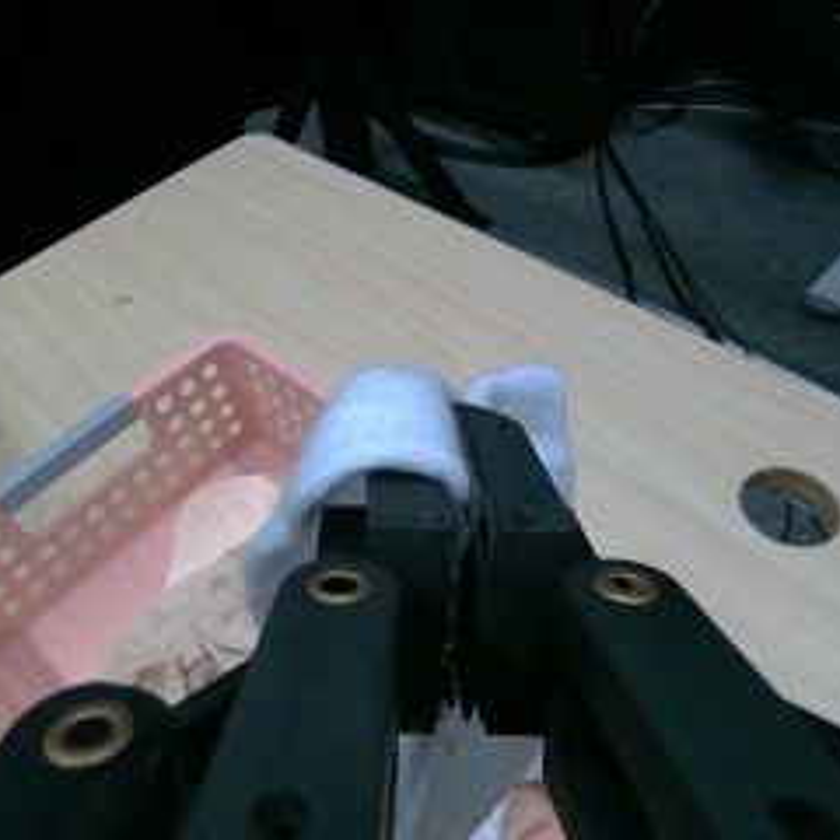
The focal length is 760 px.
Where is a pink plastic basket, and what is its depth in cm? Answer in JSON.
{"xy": [8, 600], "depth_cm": 37.8}
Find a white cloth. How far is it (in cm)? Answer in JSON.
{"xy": [390, 428], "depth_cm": 10.0}
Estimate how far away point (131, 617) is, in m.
0.394
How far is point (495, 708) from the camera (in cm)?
8.0
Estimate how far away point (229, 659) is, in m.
0.352
